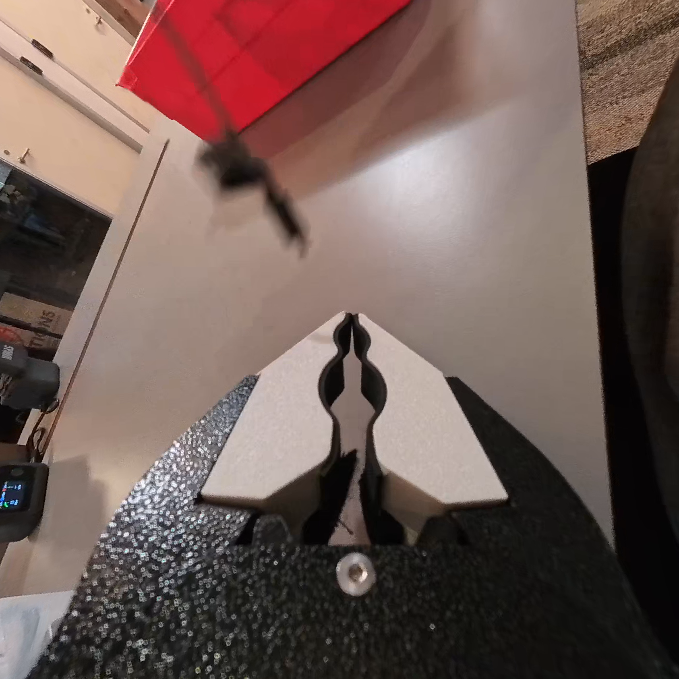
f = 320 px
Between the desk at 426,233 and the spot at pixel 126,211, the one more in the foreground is the desk at 426,233.
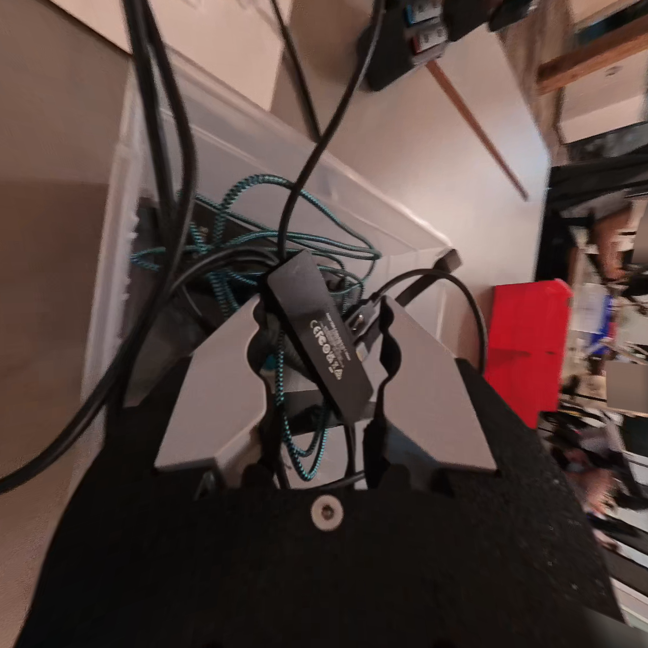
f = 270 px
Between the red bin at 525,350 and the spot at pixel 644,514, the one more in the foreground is the red bin at 525,350.
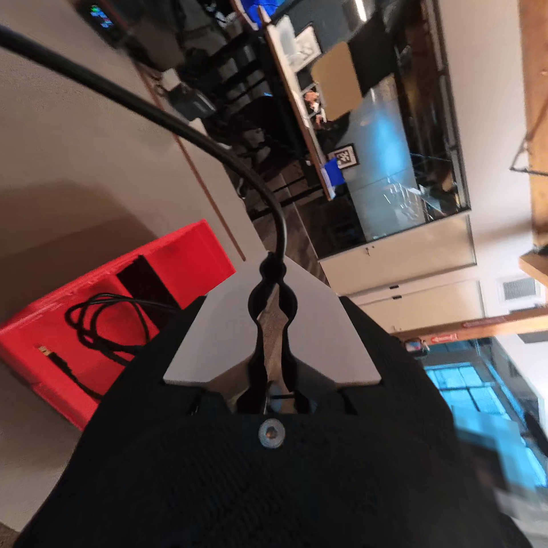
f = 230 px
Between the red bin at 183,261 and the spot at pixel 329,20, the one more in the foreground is the red bin at 183,261.
